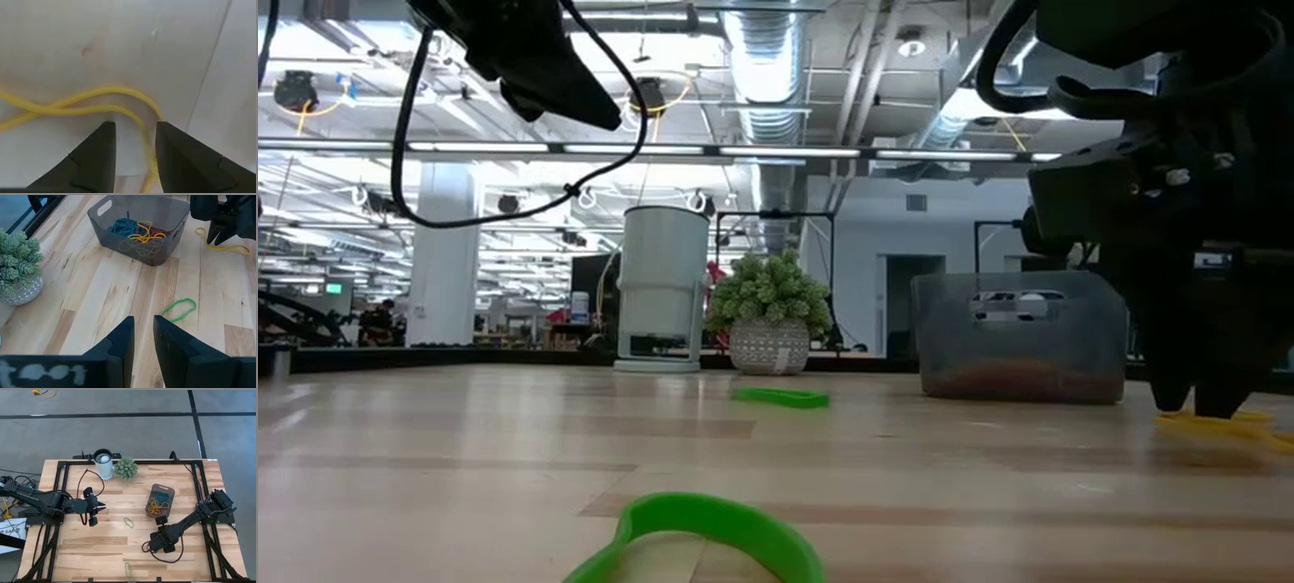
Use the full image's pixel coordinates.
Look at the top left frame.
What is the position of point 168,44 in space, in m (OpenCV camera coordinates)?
(0.015, -0.020, 0.107)

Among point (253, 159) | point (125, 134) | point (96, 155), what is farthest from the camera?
point (253, 159)

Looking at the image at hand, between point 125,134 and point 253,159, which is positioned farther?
point 253,159

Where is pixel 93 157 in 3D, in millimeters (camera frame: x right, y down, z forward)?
(-9, 16, 74)

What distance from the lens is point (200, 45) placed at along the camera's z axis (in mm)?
112

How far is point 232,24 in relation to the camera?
112 millimetres

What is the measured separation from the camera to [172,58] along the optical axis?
0.361 feet

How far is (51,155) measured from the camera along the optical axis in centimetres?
11.2

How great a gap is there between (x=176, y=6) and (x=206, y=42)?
20 mm

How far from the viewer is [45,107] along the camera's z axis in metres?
0.100

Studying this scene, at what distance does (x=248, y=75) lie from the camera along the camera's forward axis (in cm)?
12.6

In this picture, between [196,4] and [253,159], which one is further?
[253,159]

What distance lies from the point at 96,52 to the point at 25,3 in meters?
0.029

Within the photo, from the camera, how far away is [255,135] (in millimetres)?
144

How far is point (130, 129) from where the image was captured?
0.117 meters

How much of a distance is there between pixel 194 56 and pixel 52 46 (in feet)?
0.183
